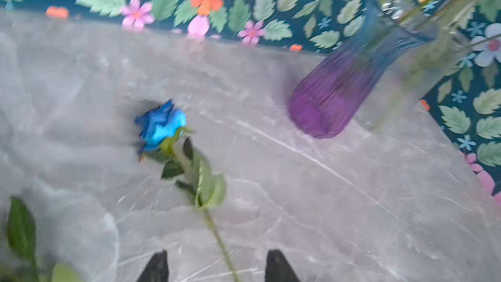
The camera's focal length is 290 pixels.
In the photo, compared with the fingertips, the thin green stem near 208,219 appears higher.
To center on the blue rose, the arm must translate left.
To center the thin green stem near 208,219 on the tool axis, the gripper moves 1.0cm to the left and 18.6cm down.
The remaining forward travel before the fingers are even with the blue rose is 23.7cm.
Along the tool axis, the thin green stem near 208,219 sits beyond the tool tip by 19.2cm.
